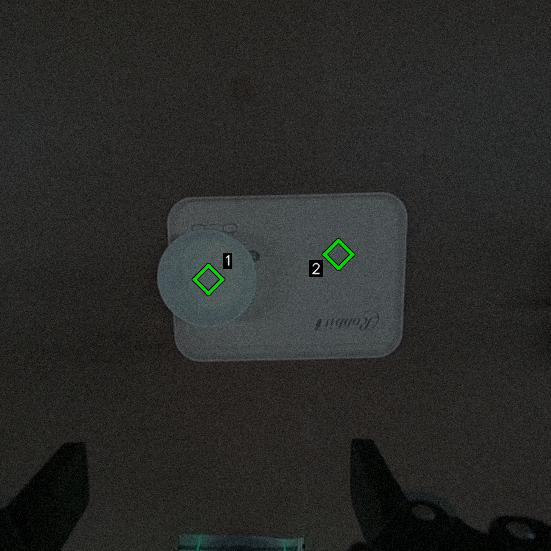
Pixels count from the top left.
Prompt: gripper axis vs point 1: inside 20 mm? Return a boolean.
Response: False

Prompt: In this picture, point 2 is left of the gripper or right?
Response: Right.

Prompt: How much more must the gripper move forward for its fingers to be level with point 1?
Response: Approximately 413 mm.

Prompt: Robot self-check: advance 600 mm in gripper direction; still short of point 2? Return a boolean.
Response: False

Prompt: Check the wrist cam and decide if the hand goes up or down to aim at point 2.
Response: Up.

